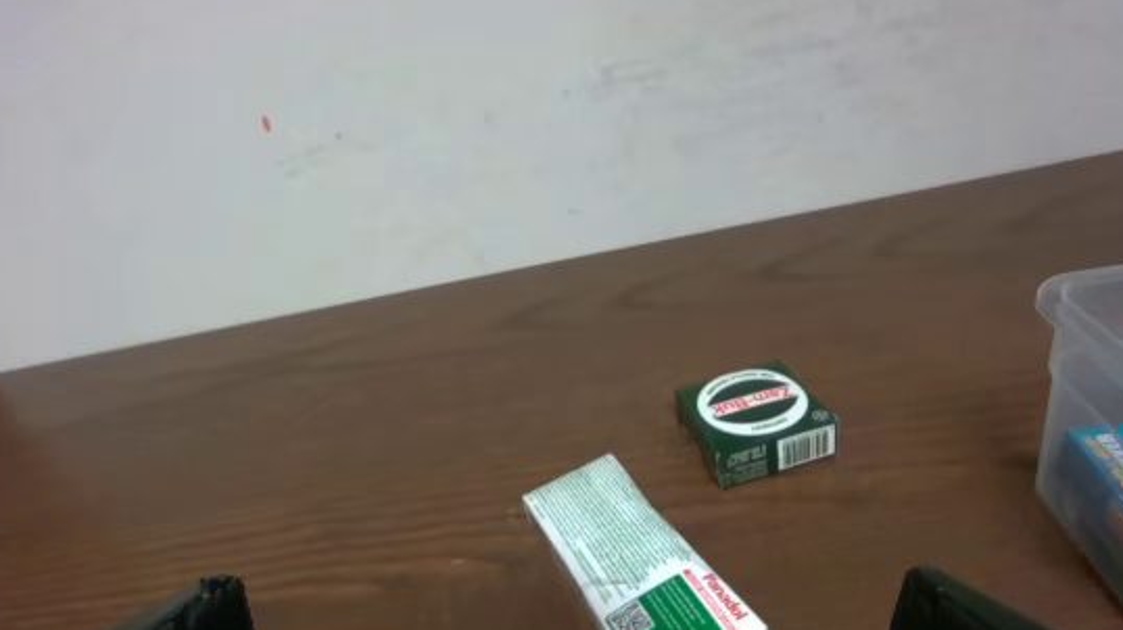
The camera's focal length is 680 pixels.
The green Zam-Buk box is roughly 0.064 m across.
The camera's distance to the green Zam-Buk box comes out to 0.335 m.
